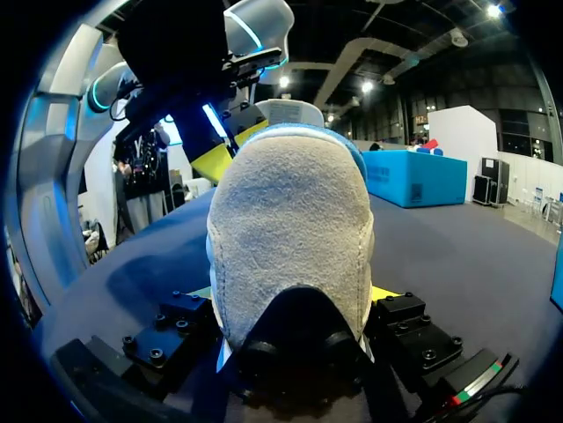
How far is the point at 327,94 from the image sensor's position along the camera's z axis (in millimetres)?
5750

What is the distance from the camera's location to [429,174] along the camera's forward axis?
0.376m

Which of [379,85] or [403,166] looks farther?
[379,85]

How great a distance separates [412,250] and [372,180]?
0.387m

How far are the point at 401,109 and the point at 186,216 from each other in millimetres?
7151

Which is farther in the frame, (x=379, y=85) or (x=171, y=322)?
(x=379, y=85)

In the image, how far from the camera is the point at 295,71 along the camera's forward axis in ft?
16.179

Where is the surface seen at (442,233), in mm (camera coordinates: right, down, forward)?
(257, 30, 245)

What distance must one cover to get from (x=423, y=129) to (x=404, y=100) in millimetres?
1400

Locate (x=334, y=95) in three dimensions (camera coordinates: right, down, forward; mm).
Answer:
(1620, -4790, 6083)

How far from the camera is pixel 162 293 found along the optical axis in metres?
0.146

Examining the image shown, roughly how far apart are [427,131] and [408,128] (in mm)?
919

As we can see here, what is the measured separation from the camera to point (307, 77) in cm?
513.8

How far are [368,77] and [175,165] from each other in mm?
6643

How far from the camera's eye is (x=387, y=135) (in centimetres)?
586.7

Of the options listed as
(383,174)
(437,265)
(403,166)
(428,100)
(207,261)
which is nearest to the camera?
(437,265)

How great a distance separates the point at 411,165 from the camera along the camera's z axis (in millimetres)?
367

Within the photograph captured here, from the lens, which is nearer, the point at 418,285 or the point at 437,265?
the point at 418,285

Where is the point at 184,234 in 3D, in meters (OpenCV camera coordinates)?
(-0.205, 0.034, 0.303)

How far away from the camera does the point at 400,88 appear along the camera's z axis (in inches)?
183.98

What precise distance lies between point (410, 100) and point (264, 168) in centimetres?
735.4

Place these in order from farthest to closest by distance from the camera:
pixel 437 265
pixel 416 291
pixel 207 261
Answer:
pixel 207 261
pixel 437 265
pixel 416 291

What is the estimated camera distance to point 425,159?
0.363 m
